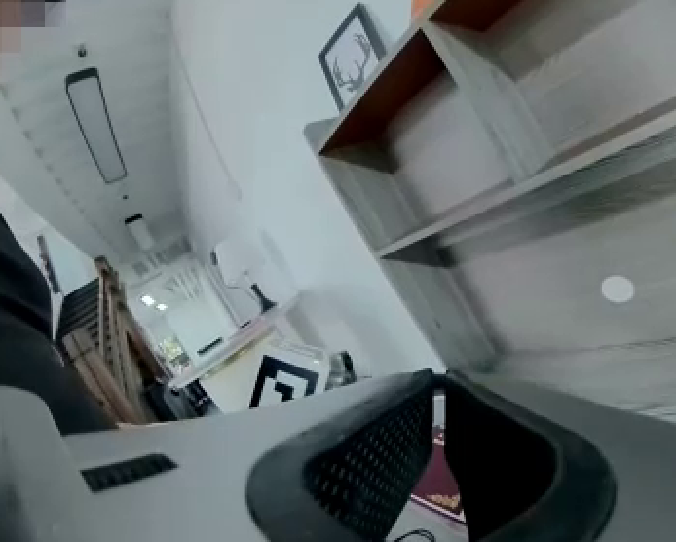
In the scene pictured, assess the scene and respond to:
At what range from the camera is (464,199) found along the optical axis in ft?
1.498

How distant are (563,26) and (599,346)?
1.669ft

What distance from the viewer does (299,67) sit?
2.113ft

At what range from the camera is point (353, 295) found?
100.2cm

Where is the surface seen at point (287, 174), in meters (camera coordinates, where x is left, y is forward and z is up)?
(0.172, 0.947, 0.303)

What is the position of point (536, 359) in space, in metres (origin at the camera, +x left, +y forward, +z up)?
(-0.368, 0.471, -0.186)

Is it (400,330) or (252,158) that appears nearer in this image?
(400,330)

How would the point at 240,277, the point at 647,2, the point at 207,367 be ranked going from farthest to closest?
the point at 240,277 → the point at 207,367 → the point at 647,2

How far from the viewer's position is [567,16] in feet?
0.631

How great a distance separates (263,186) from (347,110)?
0.826m

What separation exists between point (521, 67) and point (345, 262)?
2.375 ft

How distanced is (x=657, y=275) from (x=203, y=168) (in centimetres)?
218.5

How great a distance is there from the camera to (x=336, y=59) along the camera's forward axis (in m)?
0.507

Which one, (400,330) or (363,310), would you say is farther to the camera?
(363,310)

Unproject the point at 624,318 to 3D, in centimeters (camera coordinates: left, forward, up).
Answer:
(-42.8, 31.1, -9.2)

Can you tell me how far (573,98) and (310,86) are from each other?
58.5 centimetres

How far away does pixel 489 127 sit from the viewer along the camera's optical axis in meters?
0.241

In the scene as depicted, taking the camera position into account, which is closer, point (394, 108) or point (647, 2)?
point (647, 2)

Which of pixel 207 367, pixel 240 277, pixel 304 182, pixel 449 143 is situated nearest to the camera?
pixel 449 143

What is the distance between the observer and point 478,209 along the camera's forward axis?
0.301 m

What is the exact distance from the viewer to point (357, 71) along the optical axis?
0.473m

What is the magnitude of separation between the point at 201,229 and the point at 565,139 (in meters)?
3.205

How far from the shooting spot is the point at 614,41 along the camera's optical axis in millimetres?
165
